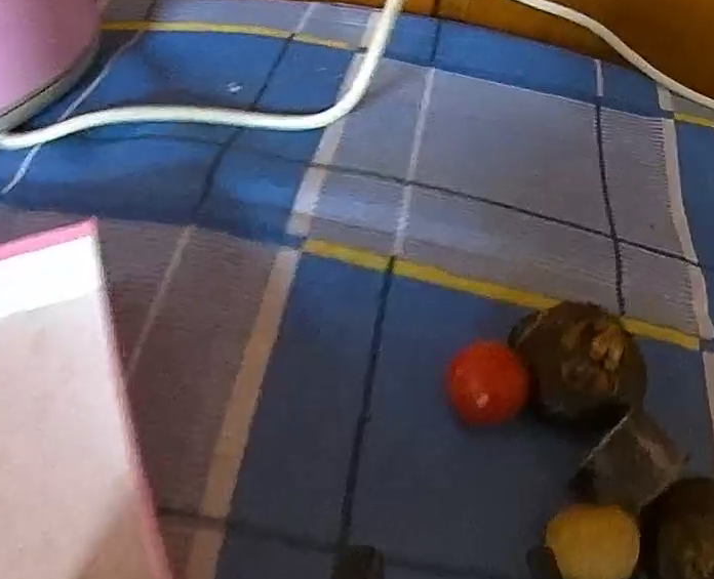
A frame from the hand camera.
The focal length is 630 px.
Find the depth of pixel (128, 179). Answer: About 250 millimetres from the camera.
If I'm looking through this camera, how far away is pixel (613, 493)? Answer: It's about 165 millimetres away.
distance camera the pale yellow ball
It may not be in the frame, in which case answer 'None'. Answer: It's roughly 154 millimetres from the lens.
